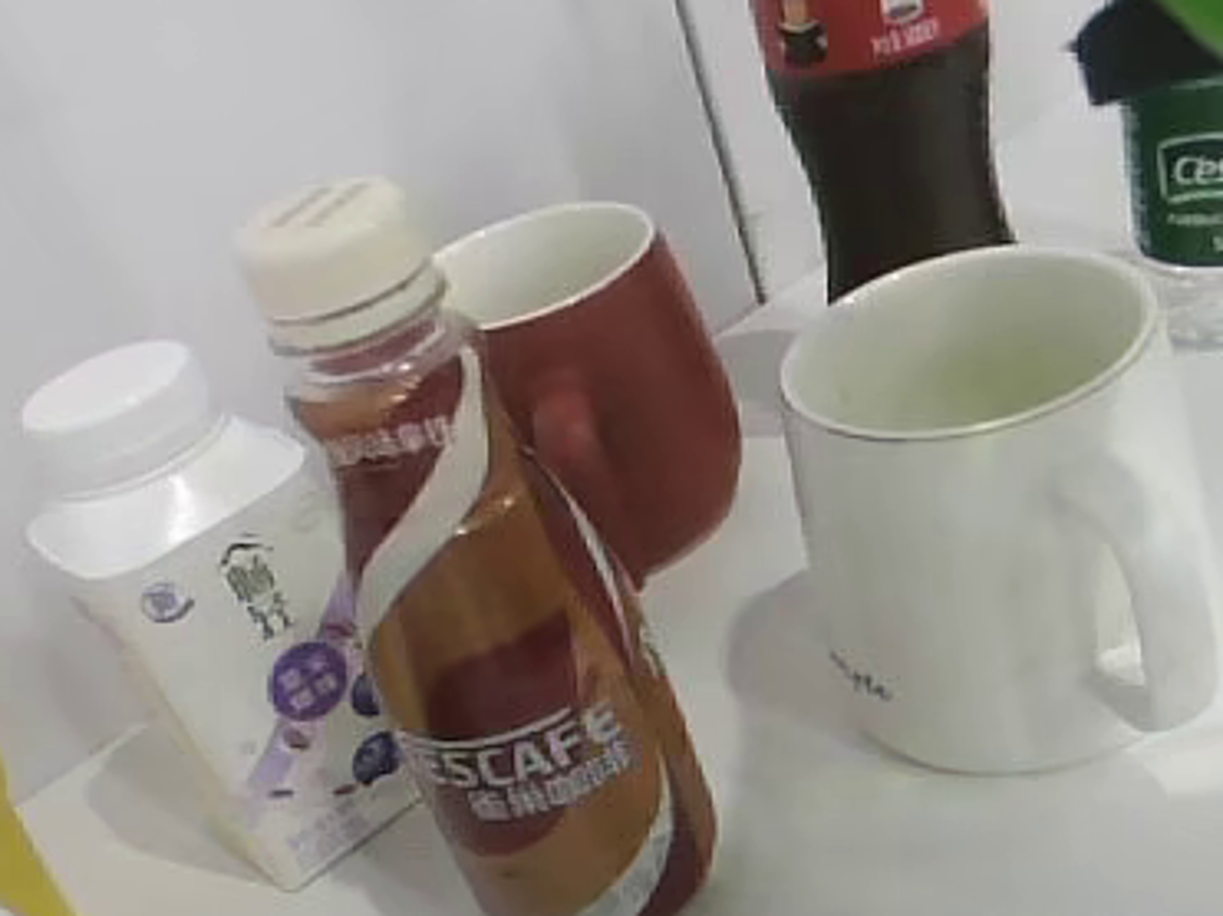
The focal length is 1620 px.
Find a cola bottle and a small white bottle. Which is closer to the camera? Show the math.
Cola bottle: pixel (885, 97), depth ≈ 42.9 cm
Small white bottle: pixel (215, 627), depth ≈ 36.3 cm
Depths: 36.3 < 42.9
Answer: small white bottle
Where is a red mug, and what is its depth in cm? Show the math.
Position in the image: (604, 373)
Opposite edges: (521, 214), (709, 535)
Apparent size = √((709 - 521)² + (535 - 214)²) = 372 px
True size ≈ 11.0 cm
Depth = focal length × true size / apparent size = 1620 × 11.0 / 372 = 47.9 cm
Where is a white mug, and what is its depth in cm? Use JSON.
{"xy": [1003, 505], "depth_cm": 32.1}
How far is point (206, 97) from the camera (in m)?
0.445
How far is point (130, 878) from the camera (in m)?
0.424
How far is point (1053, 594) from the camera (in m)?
0.333
